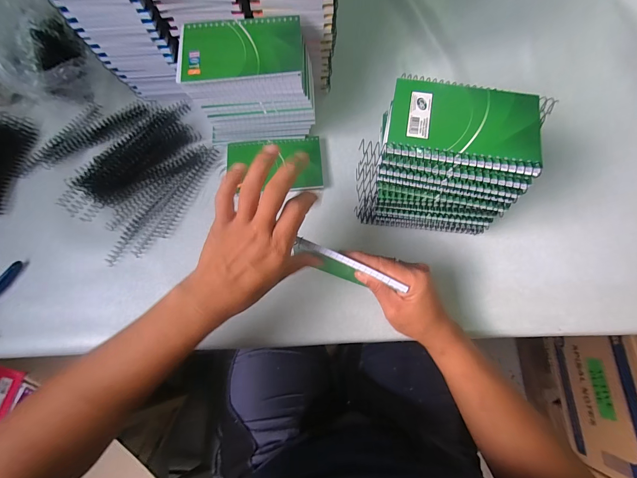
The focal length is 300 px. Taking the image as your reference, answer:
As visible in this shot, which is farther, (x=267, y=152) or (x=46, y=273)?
(x=46, y=273)

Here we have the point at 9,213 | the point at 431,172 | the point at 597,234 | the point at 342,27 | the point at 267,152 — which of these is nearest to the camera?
the point at 267,152

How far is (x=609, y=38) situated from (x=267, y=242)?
623 millimetres

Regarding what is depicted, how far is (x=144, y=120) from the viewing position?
1.478 feet

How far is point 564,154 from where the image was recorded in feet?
1.369

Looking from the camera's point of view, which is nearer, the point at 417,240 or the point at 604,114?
the point at 417,240

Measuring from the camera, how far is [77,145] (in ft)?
1.438

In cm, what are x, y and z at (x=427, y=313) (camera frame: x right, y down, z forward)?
(10.8, 7.4, 29.7)

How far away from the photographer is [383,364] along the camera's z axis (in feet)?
1.569

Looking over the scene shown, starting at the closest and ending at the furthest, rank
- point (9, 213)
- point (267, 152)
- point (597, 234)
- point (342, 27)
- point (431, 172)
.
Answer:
point (267, 152) < point (431, 172) < point (597, 234) < point (9, 213) < point (342, 27)

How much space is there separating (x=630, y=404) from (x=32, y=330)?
3.622ft

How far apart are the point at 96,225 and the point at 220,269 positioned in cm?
25.6

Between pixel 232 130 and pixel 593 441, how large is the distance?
108.9 cm

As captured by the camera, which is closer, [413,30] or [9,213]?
[9,213]

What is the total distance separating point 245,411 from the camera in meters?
0.446

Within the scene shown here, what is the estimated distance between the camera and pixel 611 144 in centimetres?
42.0

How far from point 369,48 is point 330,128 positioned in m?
0.167

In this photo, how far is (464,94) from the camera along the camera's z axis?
0.283 metres

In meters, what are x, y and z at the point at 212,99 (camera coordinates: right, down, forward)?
(-0.122, -0.160, 0.350)

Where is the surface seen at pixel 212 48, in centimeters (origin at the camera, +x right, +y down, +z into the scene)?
(-11.5, -20.6, 33.0)

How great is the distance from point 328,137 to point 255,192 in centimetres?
23.1

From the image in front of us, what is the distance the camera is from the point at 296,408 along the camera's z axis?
0.443 metres

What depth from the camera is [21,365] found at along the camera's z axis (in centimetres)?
48.0
